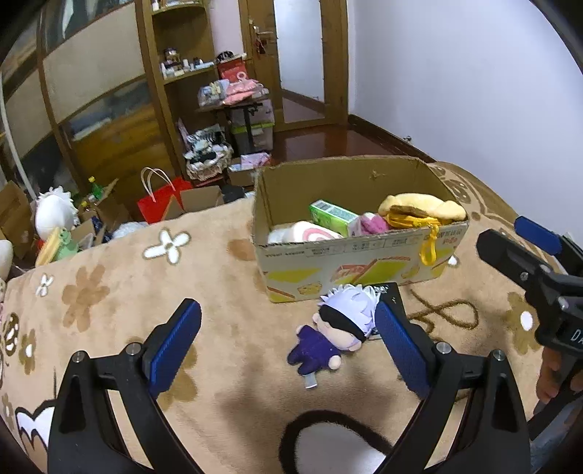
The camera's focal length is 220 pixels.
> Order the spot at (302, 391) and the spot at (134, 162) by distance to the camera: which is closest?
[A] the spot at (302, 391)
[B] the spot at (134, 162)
A
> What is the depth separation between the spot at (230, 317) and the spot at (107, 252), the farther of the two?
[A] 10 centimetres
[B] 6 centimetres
A
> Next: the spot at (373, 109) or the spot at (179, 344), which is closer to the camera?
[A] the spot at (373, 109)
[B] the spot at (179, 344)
B
